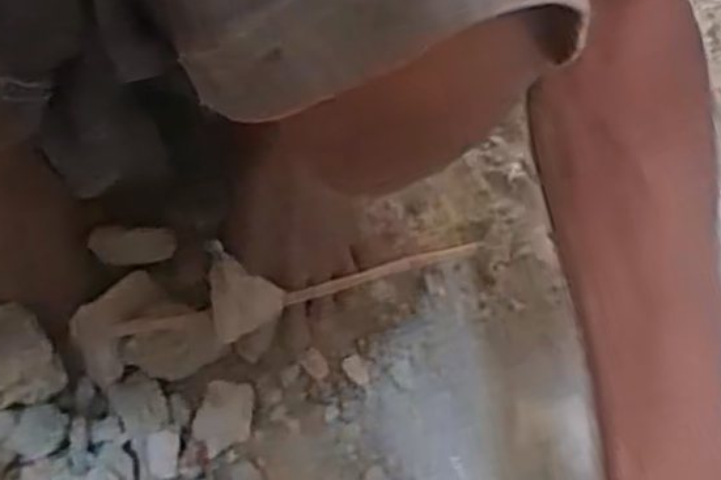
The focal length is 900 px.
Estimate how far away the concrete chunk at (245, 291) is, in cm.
54.7
